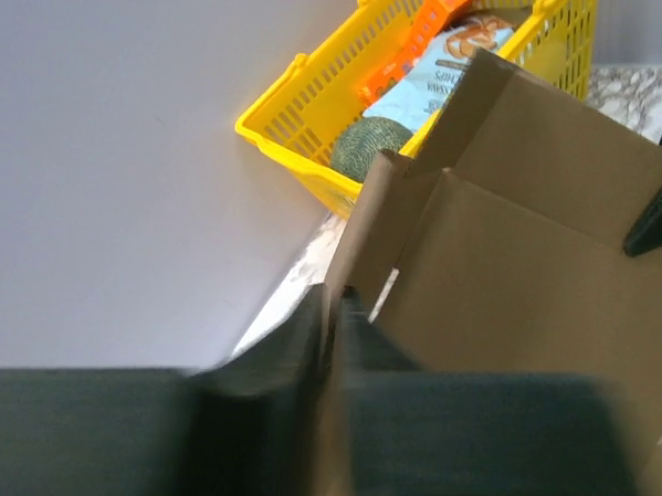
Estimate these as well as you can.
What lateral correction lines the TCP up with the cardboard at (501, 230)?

Right 8.7 cm.

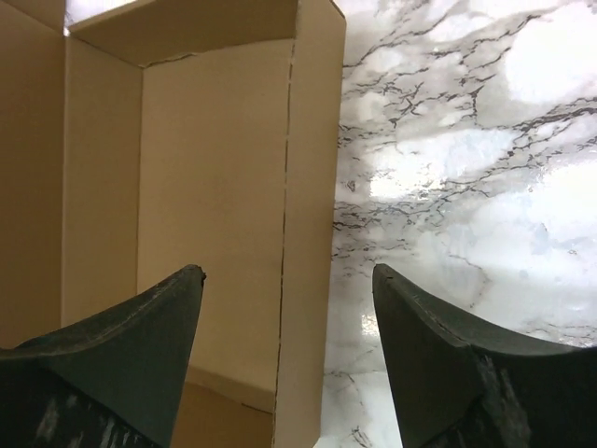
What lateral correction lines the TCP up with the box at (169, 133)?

Left 9.6 cm.

